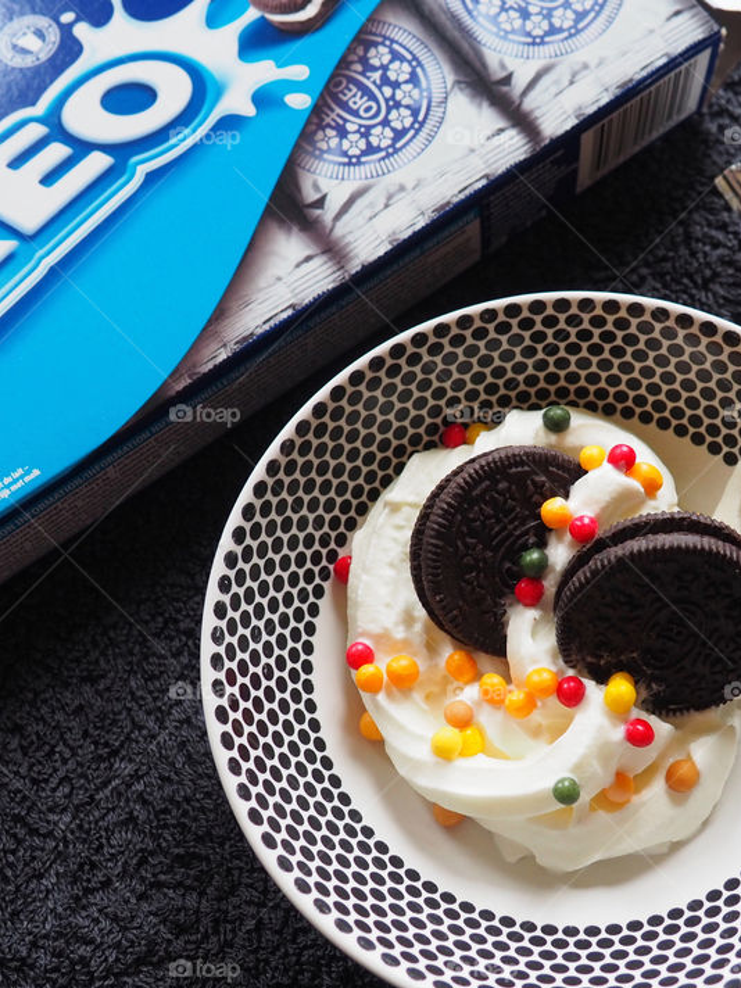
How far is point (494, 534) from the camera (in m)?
0.235
